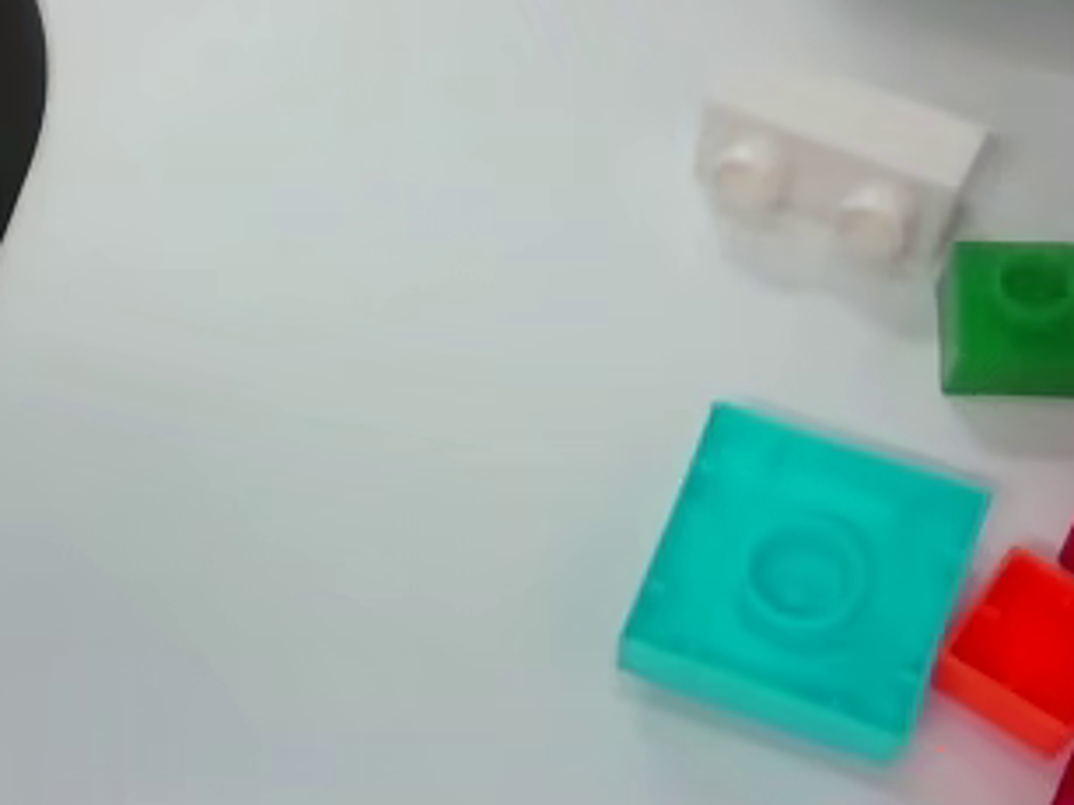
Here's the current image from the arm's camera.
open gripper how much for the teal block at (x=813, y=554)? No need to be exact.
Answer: Just about 3 cm.
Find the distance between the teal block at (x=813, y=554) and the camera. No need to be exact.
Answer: The camera is 23 cm from the teal block at (x=813, y=554).
